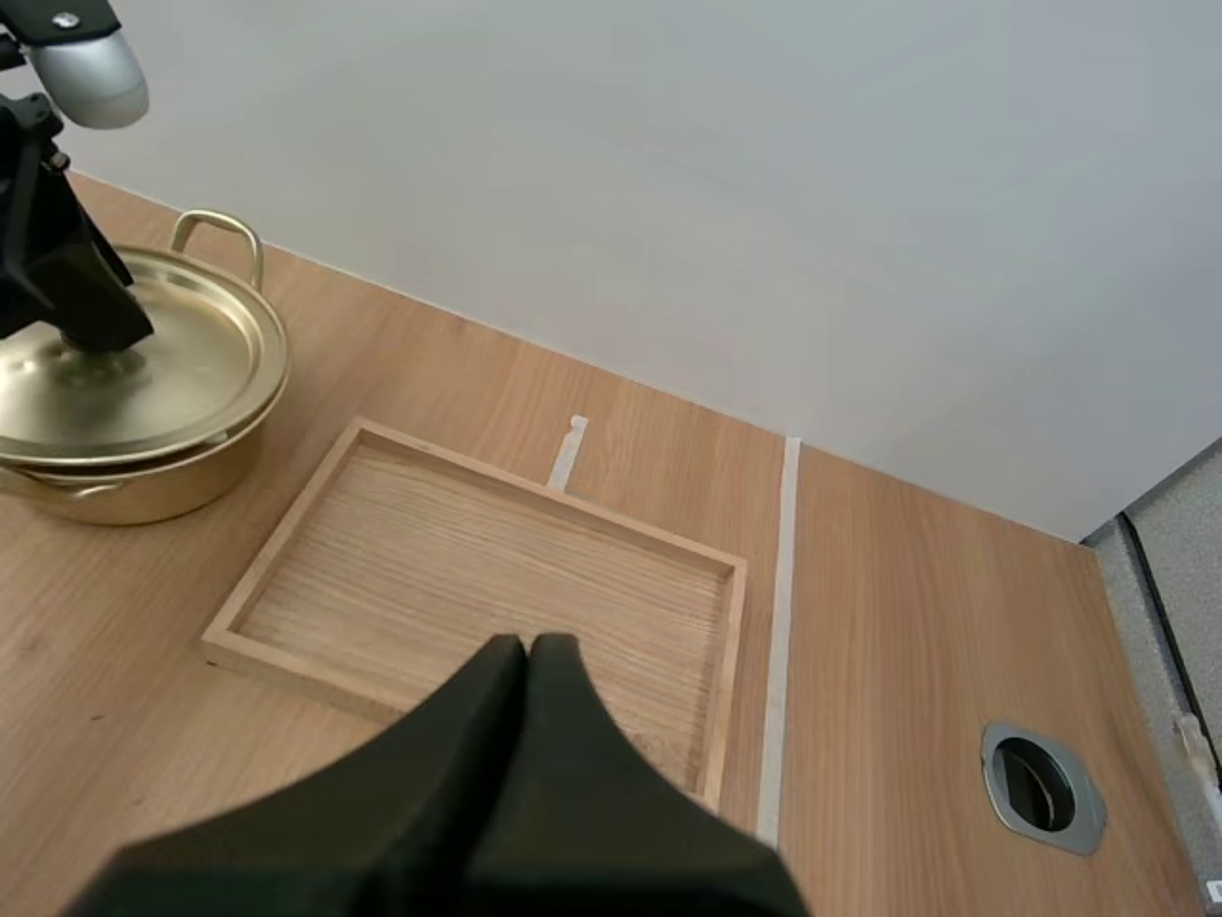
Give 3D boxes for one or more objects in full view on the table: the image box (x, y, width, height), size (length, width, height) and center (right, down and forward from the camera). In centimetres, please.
wooden tray: [202, 420, 545, 390], [25.9, 16.3, 2.3], [-5.6, 8.4, 41.2] cm

